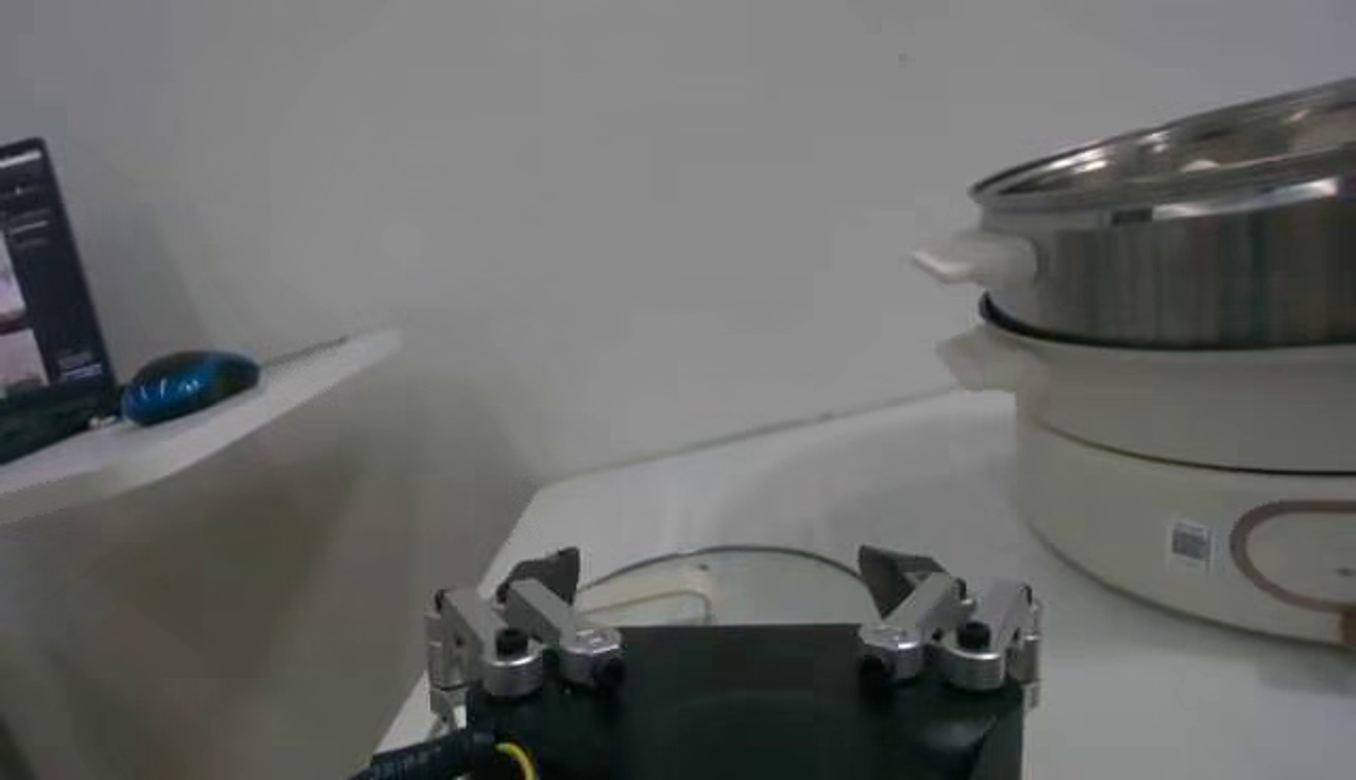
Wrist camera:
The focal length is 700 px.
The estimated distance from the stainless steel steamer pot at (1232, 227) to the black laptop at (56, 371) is 88 cm.
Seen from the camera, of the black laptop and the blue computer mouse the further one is the black laptop.
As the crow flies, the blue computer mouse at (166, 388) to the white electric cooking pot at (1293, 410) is 60 cm.
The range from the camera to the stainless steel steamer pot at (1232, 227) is 26 cm.
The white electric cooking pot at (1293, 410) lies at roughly 27 cm from the camera.
